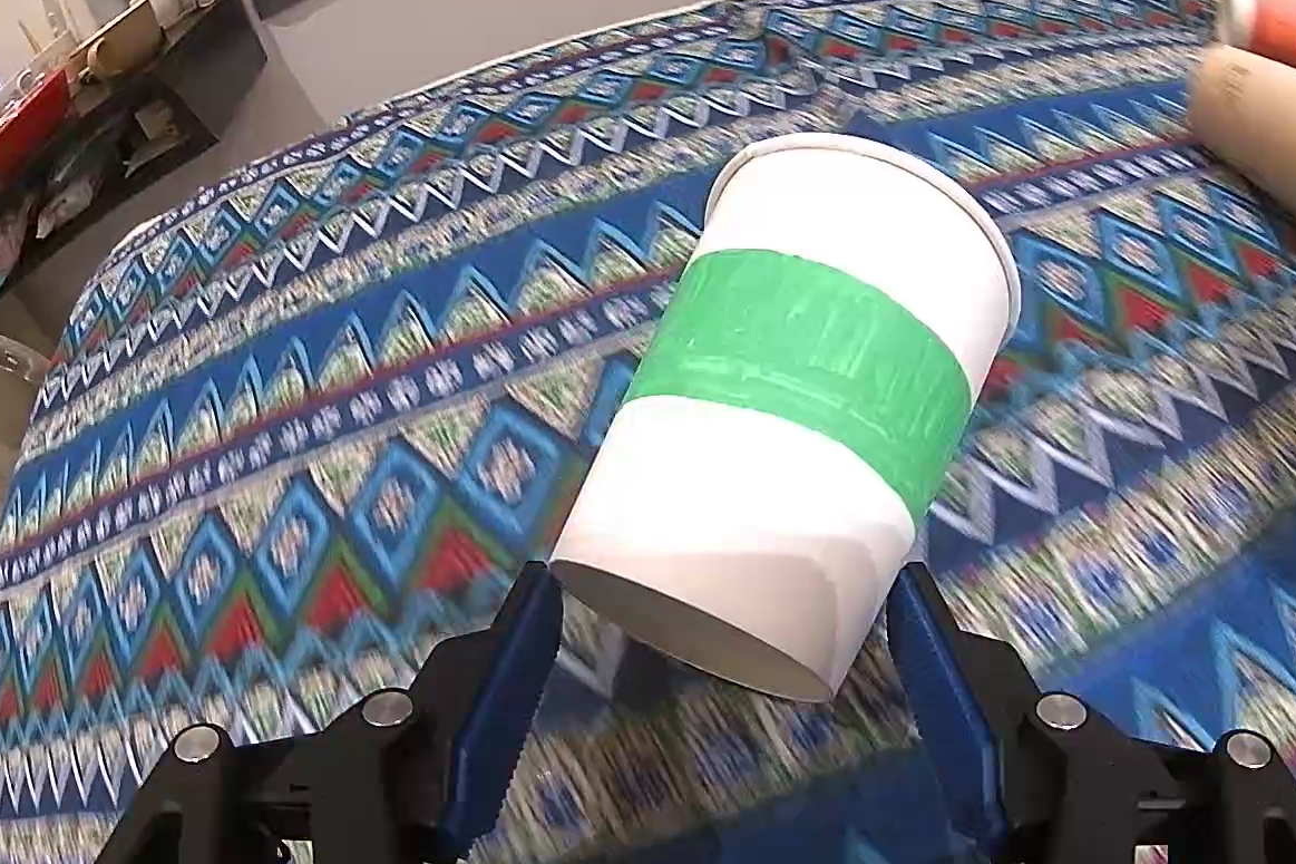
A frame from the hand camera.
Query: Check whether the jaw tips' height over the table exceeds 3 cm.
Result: No.
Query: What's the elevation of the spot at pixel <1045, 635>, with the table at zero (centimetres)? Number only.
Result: 0.0
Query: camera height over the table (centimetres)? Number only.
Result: 14.1
